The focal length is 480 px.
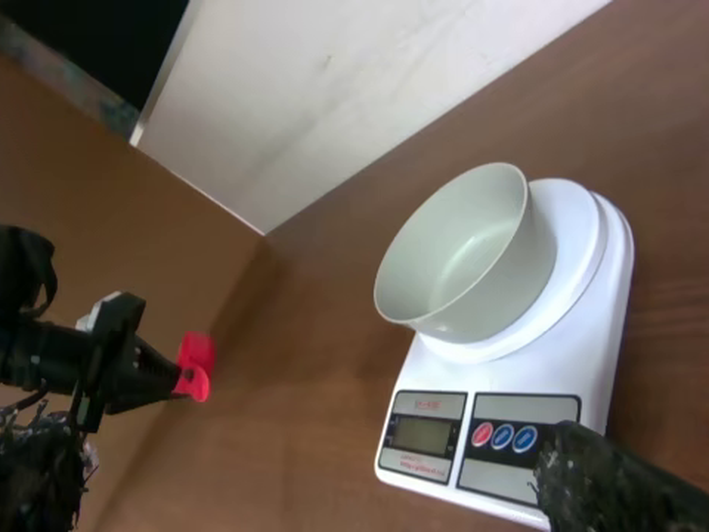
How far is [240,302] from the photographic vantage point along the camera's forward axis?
0.953 metres

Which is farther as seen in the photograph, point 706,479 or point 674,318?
point 674,318

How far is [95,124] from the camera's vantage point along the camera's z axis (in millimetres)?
1033

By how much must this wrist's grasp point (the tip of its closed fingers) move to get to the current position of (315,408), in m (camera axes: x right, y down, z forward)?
(-0.032, 0.106, 0.378)

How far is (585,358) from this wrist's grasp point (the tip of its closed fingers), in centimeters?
19.9

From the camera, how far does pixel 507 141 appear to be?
50.7 cm

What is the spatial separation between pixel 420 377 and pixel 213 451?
0.382 meters

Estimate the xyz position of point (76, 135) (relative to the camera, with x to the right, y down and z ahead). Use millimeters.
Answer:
(-610, -287, 1003)

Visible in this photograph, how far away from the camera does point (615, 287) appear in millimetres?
266

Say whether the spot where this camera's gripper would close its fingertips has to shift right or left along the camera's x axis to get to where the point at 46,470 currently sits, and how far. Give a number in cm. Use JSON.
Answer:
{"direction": "left", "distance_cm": 4.5}

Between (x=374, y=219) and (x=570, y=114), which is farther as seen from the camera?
(x=374, y=219)

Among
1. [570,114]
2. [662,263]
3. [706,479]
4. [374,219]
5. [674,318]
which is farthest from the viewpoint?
[374,219]

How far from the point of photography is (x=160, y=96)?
0.903 metres

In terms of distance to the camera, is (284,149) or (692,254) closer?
(692,254)

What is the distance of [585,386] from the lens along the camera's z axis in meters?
0.242

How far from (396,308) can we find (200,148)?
0.799 meters

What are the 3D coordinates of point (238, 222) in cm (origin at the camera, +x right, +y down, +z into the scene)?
(-28.2, -10.6, 114.7)

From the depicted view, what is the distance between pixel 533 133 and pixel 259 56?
18.19 inches

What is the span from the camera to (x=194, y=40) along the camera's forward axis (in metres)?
0.759

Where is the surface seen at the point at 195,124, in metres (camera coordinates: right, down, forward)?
(-0.315, -0.279, 0.927)

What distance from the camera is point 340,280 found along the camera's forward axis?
62.1cm

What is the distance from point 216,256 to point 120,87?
1.477ft

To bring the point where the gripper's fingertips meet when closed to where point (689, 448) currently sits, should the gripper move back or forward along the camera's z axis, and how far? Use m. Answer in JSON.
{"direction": "forward", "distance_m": 0.120}

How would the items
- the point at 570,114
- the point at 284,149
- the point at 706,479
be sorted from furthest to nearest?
the point at 284,149 → the point at 570,114 → the point at 706,479

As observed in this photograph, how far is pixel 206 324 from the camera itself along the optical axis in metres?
1.030

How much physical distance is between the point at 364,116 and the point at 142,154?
59.3 cm

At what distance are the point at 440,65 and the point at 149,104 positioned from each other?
61.6 centimetres
